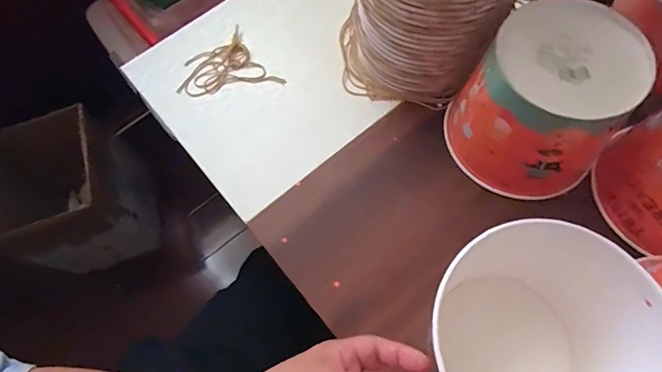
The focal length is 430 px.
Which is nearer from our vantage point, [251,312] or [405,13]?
[405,13]

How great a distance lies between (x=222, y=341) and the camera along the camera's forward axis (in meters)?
0.55

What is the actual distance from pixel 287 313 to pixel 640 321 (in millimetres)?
387

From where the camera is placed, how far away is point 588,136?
1.219ft

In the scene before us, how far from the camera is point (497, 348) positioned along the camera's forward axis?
0.37 m

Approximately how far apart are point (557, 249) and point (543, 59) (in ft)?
0.55

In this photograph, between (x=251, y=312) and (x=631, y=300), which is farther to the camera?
(x=251, y=312)

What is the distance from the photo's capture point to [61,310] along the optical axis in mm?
1072

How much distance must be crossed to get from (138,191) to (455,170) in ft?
2.77

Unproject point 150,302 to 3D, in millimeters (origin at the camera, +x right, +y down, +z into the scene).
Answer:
(-487, 316, 1158)

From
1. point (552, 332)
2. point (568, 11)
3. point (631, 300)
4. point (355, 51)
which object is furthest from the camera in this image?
point (355, 51)

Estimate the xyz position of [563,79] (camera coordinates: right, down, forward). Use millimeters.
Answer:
(204, -94, 379)

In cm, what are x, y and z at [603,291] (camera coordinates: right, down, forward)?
(20.6, 8.0, 32.6)

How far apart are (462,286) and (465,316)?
26 mm

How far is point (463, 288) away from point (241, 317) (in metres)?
0.31

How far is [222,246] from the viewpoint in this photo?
3.838 feet

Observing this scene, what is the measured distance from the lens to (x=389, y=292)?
44.2 centimetres

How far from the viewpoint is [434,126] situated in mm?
506

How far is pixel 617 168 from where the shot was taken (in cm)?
43.1

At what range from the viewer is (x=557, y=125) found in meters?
0.37

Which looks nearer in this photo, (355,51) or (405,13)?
(405,13)

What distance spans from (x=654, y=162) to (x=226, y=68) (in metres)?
0.48

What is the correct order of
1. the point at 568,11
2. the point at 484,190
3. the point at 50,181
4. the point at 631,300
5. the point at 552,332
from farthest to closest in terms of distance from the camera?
the point at 50,181
the point at 484,190
the point at 568,11
the point at 552,332
the point at 631,300
